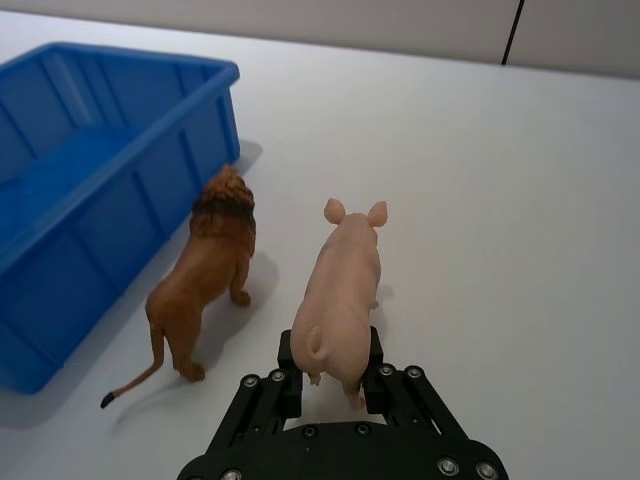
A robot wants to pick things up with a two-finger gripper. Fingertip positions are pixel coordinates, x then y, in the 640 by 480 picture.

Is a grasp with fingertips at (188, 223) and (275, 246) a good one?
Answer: Yes

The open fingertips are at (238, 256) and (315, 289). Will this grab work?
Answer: No

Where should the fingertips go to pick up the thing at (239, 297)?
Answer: [[157, 262], [253, 296]]

